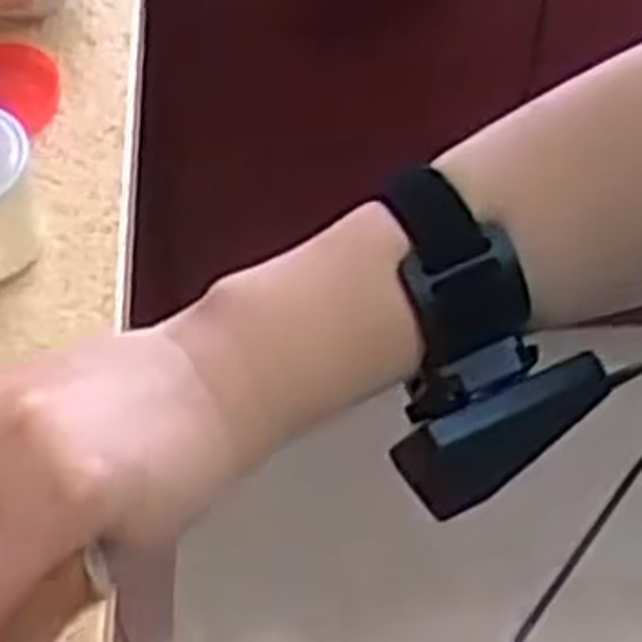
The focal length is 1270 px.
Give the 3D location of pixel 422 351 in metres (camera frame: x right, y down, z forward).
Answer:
(0.031, 0.009, 0.397)

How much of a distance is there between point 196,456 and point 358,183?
1001 mm

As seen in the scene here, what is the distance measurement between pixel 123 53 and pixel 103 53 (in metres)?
0.015

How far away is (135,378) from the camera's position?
36.6 centimetres

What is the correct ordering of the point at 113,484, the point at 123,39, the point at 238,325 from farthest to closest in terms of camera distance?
the point at 123,39 > the point at 238,325 > the point at 113,484

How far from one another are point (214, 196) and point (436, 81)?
25.2 cm

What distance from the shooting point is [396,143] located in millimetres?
1329

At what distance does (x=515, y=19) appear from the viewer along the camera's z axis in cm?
124.6

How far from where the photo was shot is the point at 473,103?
1.330 metres

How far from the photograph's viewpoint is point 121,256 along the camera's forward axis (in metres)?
0.831

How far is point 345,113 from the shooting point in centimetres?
126.4

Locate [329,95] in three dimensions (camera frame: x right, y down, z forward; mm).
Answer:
(8, -220, 1234)

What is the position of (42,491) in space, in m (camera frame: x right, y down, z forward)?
(-0.072, 0.044, 0.328)

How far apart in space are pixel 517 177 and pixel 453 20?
0.858 meters

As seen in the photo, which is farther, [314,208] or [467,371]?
[314,208]

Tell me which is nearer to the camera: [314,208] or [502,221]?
[502,221]

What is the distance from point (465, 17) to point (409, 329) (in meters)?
0.888

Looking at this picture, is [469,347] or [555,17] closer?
[469,347]

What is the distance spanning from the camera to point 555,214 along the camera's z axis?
401 millimetres

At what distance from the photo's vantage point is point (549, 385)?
0.422m

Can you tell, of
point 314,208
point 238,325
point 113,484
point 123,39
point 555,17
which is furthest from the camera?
point 314,208

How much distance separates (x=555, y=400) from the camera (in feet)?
1.382

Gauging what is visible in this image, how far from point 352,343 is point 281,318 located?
0.90 inches
